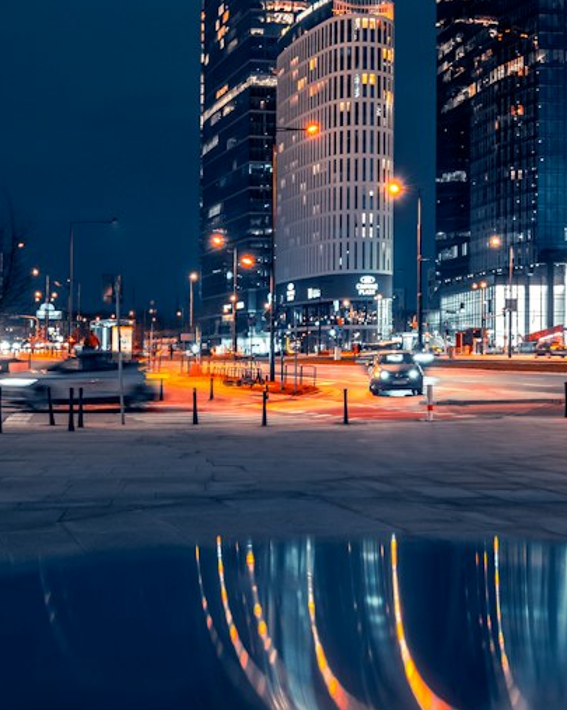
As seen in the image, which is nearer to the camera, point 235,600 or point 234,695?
point 234,695

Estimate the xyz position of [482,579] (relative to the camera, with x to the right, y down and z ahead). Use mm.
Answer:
(1733, 1915, 9469)

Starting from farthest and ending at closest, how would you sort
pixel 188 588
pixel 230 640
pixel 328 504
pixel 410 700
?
1. pixel 328 504
2. pixel 188 588
3. pixel 230 640
4. pixel 410 700

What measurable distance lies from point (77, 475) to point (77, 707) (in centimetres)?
1098

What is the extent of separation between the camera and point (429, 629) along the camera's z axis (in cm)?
795

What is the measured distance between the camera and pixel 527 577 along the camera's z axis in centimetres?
948

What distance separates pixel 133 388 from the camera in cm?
3502

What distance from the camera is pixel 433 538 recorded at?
1140 centimetres

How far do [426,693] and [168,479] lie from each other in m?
10.4

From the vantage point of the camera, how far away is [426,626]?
316 inches

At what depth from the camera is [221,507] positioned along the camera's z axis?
45.3ft

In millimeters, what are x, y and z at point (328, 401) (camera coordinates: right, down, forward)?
(1721, 1641, 40401)

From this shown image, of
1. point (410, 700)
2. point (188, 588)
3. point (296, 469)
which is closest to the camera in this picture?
point (410, 700)

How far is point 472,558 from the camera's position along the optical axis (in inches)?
409

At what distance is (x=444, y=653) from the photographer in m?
7.41

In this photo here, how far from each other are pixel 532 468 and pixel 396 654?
422 inches

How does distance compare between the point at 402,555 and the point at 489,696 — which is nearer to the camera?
the point at 489,696

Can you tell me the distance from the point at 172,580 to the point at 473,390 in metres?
37.8

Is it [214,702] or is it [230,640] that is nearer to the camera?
[214,702]

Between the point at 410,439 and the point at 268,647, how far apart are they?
16.1 metres

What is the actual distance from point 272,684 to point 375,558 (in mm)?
3755

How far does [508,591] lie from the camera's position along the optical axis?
901cm

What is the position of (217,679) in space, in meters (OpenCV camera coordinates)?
(-0.39, 1.99, 6.96)
